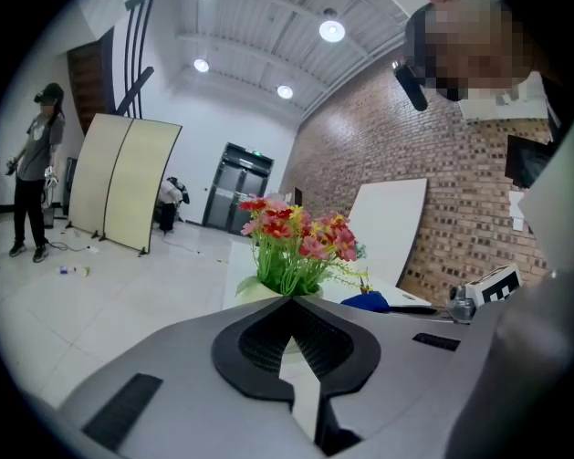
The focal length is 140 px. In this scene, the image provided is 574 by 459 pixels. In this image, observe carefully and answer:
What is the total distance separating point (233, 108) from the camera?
13.232ft

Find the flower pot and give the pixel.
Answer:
(248, 286)

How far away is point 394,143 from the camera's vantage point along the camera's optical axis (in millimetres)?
1389

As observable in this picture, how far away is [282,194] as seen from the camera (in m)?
4.918

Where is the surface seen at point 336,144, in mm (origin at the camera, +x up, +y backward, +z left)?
(1840, -2618, -1057)

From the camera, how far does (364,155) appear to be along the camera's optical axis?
1.865 metres

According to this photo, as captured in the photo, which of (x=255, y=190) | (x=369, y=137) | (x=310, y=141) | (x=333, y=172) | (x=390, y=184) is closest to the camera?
(x=390, y=184)

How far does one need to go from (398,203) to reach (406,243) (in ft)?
1.524

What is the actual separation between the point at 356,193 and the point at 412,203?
90.9 cm

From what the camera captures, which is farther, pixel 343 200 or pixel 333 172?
pixel 333 172

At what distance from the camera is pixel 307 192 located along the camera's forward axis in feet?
10.901

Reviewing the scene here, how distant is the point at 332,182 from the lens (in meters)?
2.485

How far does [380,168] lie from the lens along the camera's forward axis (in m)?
1.580

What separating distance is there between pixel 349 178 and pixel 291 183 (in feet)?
8.311

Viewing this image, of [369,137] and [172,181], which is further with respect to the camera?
[172,181]

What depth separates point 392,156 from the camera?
140.9 cm

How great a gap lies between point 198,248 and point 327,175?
3.019 metres

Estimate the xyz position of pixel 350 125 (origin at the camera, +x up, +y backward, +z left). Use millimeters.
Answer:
(2126, -2267, -1290)
